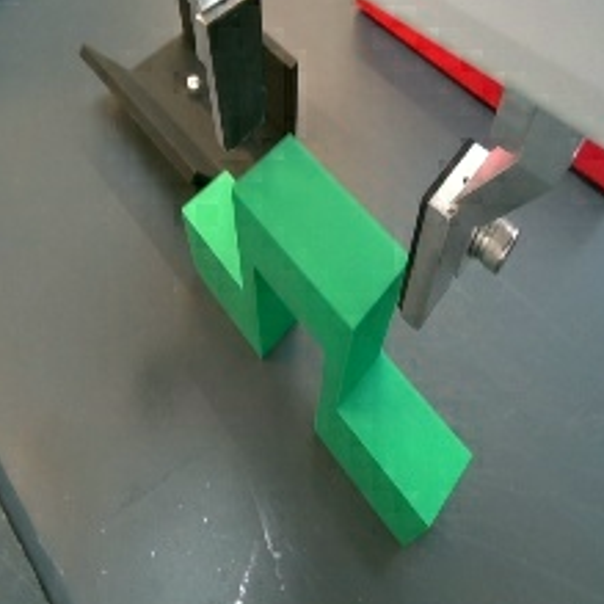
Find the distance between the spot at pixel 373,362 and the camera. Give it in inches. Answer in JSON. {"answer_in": 7.5}
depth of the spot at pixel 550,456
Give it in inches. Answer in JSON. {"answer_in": 8.8}
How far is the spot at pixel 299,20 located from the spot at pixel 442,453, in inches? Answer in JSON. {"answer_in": 11.4}
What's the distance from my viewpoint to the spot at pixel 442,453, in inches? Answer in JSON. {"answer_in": 7.0}
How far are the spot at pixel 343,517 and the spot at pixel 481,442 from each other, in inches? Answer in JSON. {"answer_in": 3.1}
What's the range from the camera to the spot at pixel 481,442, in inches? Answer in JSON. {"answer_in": 8.9}
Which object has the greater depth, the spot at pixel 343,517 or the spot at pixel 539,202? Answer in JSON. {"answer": "spot at pixel 539,202"}
